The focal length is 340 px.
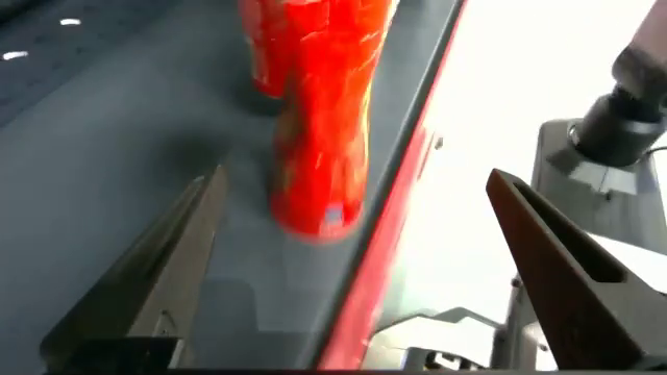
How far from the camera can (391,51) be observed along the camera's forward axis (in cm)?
36.5

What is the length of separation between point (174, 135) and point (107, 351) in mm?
249

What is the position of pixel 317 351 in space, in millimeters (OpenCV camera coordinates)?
(-10, 88, 192)

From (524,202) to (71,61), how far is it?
355 mm

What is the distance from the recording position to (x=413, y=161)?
291 millimetres

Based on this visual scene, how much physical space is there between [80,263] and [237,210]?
100 mm

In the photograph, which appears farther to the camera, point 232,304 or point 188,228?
point 232,304

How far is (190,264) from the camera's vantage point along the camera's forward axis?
0.10 m

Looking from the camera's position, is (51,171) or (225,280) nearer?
(225,280)

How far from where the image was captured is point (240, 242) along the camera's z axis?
0.23 meters

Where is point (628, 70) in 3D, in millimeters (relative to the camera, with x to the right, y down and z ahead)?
(314, -132, 369)

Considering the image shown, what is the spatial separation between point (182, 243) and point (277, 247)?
0.14 metres

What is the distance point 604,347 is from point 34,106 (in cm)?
37.4

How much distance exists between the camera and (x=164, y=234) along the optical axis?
0.09 m

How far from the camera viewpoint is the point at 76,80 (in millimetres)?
295

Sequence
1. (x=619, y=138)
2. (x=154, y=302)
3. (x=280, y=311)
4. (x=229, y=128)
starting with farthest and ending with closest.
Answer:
(x=619, y=138)
(x=229, y=128)
(x=280, y=311)
(x=154, y=302)

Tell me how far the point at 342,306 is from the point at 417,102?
0.20 m

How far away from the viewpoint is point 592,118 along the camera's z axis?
0.42m

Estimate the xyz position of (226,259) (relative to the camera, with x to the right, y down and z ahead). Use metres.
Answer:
(-0.069, 0.043, 0.222)

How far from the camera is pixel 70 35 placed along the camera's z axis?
0.29 metres

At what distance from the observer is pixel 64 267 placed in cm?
21.4

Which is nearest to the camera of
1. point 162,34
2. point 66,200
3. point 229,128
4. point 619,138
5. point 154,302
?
point 154,302
